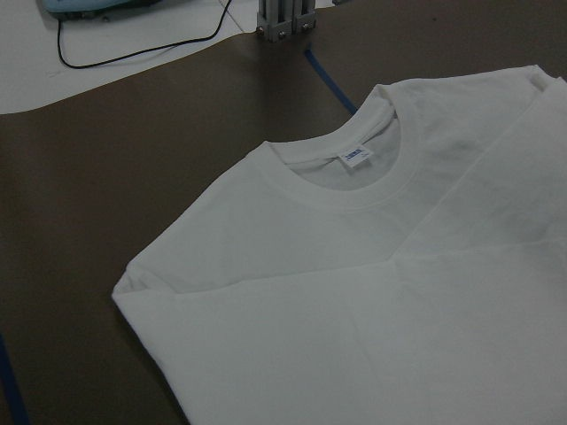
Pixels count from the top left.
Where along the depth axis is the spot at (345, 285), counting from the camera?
0.358 m
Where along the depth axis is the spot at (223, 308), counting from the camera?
0.344 m
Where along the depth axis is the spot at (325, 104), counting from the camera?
0.459 m
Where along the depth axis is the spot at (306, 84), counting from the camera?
0.471 m
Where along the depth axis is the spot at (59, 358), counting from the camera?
0.322 m
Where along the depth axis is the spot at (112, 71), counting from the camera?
0.617 m
